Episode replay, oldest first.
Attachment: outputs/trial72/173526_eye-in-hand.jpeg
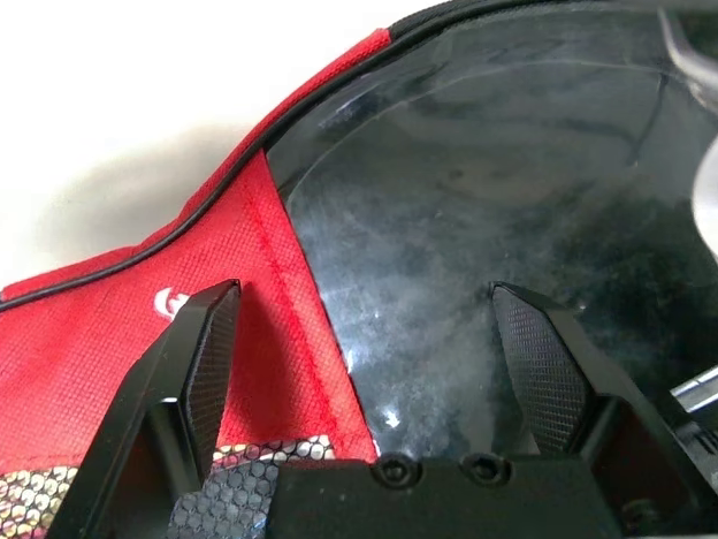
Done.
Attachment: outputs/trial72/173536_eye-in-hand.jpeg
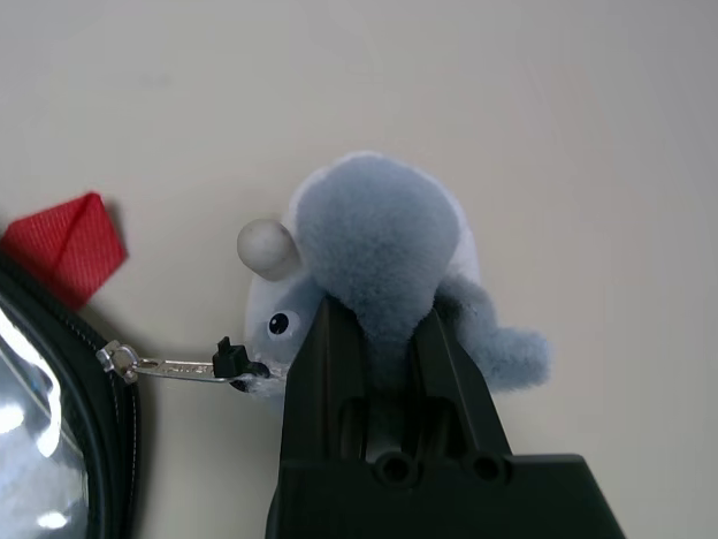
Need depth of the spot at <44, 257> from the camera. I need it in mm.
141
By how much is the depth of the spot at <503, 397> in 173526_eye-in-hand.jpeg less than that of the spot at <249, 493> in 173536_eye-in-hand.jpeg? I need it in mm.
21
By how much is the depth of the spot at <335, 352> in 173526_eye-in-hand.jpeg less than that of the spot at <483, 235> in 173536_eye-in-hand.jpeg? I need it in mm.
36
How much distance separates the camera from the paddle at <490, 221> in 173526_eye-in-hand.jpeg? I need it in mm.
152
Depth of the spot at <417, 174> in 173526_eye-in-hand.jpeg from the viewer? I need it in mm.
151
